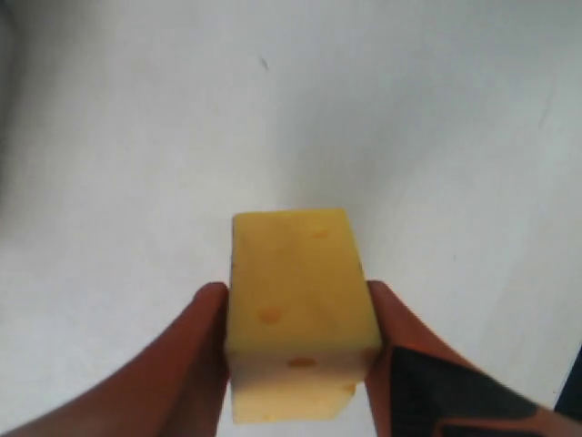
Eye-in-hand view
is the surface at [364, 61] closer than 8.7 centimetres to the camera
[a] No
[b] Yes
[a] No
What's the depth to the surface at [204, 80]?
[a] 15.8 centimetres
[b] 4.0 centimetres
[c] 2.0 centimetres
[d] 7.9 centimetres
[a] 15.8 centimetres
Tell me the distance from the viewpoint to the surface at [445, 170].
[a] 17.4 centimetres
[b] 10.0 centimetres
[a] 17.4 centimetres
Need the farther of the surface at [288, 40] and the surface at [311, 399] from the camera.
[a] the surface at [288, 40]
[b] the surface at [311, 399]
[a] the surface at [288, 40]
depth of the surface at [177, 293]
[a] 17.1 centimetres
[b] 33.9 centimetres
[a] 17.1 centimetres
